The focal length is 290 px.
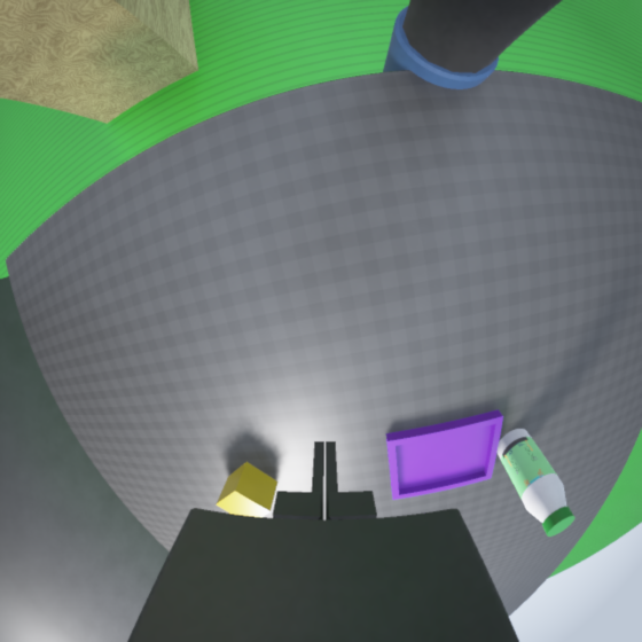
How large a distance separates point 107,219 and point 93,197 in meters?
0.034

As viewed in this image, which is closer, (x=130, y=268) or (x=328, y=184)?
(x=328, y=184)

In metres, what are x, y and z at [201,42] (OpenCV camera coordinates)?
(-0.501, -1.164, 0.759)

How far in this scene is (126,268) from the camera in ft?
0.789

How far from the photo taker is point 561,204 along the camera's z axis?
188 mm

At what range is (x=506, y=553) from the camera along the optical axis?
365mm

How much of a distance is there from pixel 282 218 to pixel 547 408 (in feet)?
1.118

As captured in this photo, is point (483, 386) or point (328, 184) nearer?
point (328, 184)

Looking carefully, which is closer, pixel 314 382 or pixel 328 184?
pixel 328 184

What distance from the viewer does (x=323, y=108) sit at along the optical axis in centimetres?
18.6

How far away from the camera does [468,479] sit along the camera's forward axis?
27.9cm

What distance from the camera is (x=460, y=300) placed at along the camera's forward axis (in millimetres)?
227

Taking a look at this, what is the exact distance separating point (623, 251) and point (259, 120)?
0.384 metres

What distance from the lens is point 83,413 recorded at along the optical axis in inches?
12.46

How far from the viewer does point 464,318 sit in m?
0.231

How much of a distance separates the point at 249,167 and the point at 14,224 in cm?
215.6

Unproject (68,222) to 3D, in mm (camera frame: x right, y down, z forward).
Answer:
(-282, -109, 229)
